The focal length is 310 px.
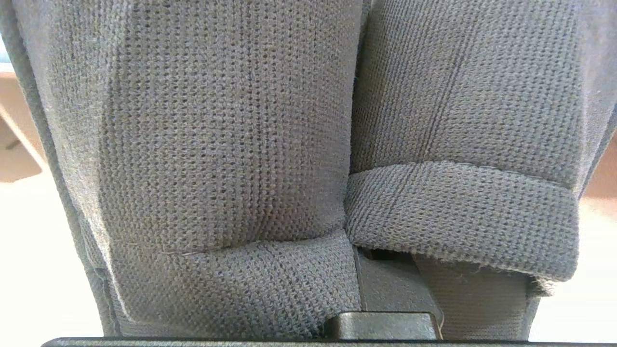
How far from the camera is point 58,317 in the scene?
0.702 meters

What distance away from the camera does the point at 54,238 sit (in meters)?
0.831

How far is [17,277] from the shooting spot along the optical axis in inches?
29.73

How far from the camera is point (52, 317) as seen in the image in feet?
2.305

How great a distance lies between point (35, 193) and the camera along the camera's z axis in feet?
2.971

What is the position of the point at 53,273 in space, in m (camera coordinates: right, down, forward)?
(-0.645, 0.250, 0.767)

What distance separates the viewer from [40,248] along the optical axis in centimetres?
80.8

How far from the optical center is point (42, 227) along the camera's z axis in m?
0.852

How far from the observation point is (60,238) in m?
0.830

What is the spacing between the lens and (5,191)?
900 mm
